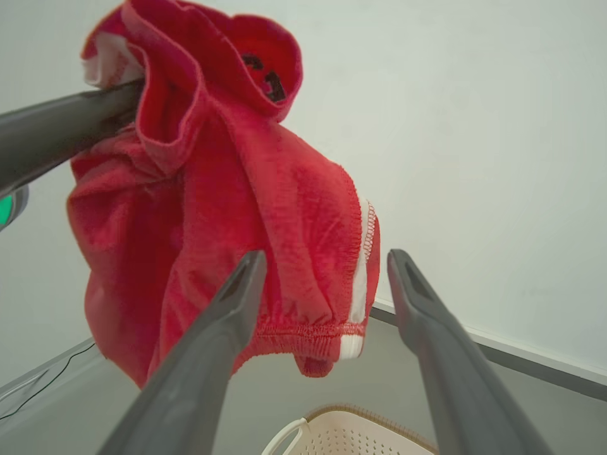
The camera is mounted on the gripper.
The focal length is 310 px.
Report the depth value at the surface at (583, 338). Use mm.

The depth is 465 millimeters.

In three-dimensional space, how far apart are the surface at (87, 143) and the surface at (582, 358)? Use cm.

About 73.0 centimeters.

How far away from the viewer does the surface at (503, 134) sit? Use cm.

The surface at (503, 134) sits about 46.0 centimeters away.

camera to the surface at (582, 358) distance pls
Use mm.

I'd estimate 475 millimeters.

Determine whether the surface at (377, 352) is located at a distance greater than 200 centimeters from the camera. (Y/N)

N.

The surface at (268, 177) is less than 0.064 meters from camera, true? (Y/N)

N.

